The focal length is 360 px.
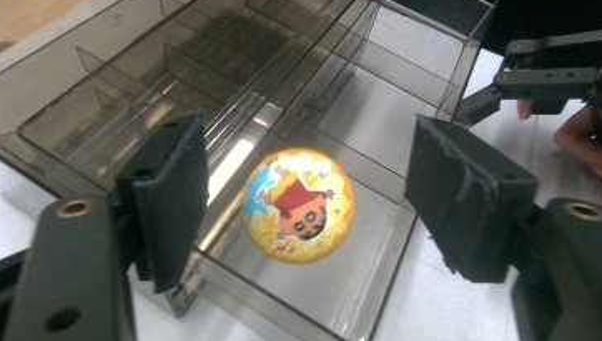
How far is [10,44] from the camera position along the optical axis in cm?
27.0

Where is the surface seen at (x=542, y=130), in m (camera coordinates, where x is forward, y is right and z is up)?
(0.316, 0.206, 0.034)

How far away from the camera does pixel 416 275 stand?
0.22 meters

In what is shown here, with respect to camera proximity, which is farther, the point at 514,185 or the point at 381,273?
the point at 381,273

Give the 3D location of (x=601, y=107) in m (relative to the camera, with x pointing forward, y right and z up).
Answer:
(0.214, 0.172, 0.036)

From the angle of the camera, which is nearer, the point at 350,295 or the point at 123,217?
the point at 123,217

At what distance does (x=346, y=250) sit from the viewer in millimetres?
225

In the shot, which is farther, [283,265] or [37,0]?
[37,0]

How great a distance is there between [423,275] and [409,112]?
0.451ft

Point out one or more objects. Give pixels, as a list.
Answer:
- small yellow ball (298,205)

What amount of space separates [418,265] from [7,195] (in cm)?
24.2

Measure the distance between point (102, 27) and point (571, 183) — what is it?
1.147 feet

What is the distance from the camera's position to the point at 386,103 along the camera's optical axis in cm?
30.3

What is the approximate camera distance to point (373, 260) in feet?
0.73

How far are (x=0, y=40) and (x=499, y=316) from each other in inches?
15.92

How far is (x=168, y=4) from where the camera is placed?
243mm

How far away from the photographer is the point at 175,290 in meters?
0.17

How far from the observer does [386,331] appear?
7.93 inches
